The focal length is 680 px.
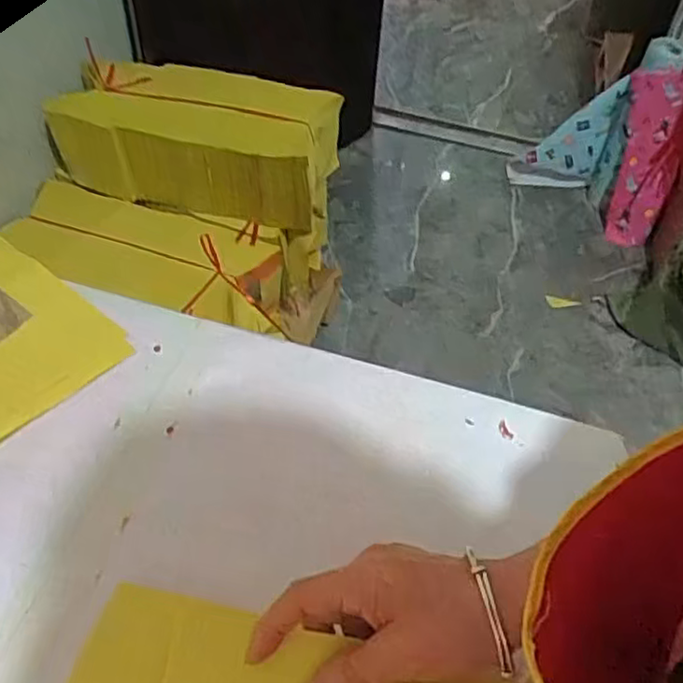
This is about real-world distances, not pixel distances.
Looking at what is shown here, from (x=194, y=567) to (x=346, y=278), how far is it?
1417 millimetres

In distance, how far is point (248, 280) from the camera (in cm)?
117.7

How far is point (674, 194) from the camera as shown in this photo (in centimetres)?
193.4

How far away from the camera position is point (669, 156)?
185.1cm

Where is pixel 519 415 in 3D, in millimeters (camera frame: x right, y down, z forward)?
(127, 52, 482)

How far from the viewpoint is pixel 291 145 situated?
1275mm

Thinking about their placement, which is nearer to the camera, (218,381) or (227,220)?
(218,381)

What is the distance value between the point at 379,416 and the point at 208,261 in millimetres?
807

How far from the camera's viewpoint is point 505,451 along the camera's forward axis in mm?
464

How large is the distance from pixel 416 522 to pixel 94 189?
112.8 cm

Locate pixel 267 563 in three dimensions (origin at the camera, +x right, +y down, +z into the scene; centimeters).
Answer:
(-4.5, 13.7, 41.7)

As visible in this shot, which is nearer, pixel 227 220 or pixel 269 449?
pixel 269 449

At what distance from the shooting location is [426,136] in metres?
2.335

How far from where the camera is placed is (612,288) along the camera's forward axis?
1.904m

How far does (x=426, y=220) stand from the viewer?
2.061 m

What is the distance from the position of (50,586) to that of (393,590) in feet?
0.676

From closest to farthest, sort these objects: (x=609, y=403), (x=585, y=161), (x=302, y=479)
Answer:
(x=302, y=479)
(x=609, y=403)
(x=585, y=161)

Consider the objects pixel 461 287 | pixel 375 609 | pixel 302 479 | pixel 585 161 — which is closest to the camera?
pixel 375 609

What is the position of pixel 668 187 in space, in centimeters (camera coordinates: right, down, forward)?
(91.9, -43.3, 190.8)

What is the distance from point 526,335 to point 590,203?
693 millimetres

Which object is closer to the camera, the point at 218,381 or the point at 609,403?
the point at 218,381

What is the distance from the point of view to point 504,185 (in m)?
2.170

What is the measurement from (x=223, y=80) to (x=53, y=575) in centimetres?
100.3
